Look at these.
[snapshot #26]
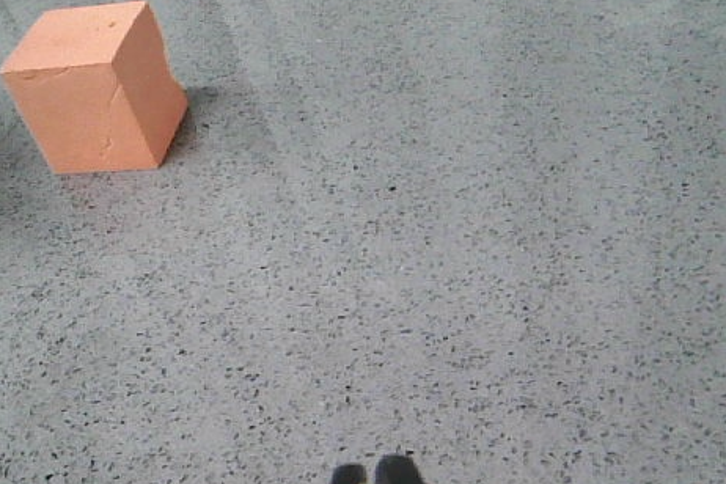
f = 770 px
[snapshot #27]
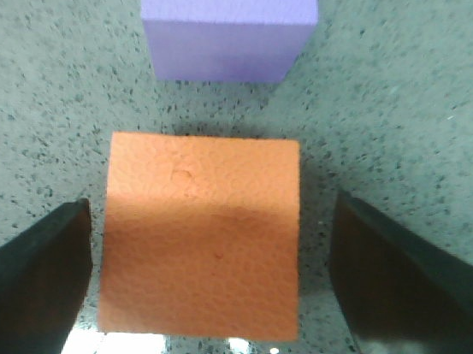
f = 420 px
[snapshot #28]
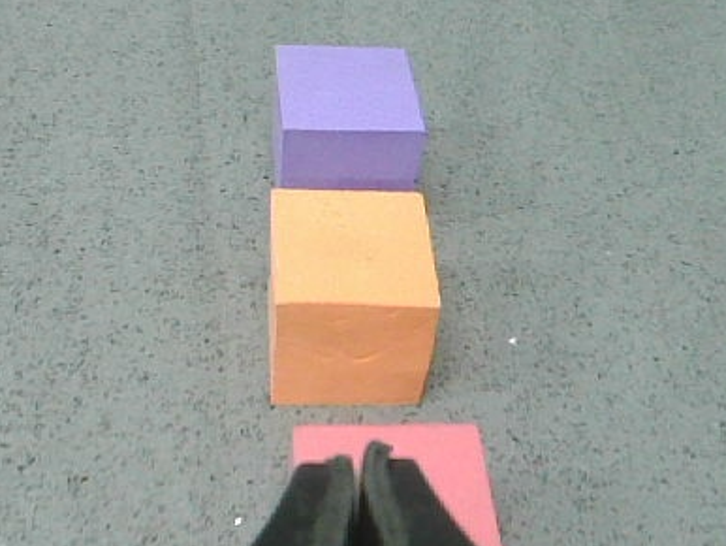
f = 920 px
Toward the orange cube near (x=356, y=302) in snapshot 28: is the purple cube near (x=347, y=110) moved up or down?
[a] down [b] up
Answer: [a] down
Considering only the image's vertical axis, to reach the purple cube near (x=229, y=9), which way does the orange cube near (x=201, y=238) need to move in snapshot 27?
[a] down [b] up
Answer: [b] up
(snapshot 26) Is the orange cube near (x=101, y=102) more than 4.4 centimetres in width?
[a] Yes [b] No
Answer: [a] Yes
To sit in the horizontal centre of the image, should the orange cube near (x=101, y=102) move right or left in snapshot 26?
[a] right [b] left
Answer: [a] right
